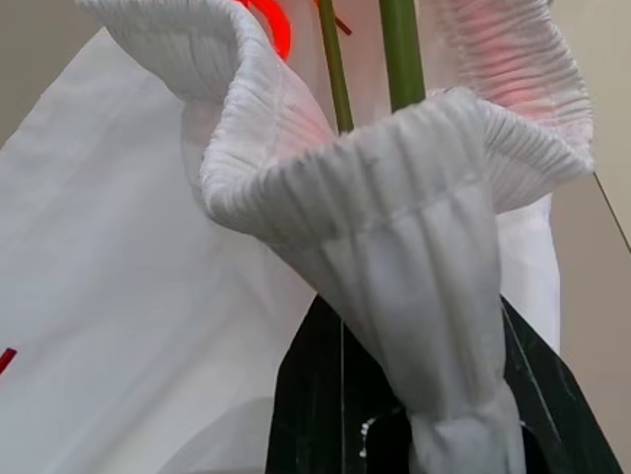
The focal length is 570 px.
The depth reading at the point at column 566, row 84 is 3.8 inches.
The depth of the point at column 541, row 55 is 3.9 inches.
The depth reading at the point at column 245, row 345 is 8.6 inches.
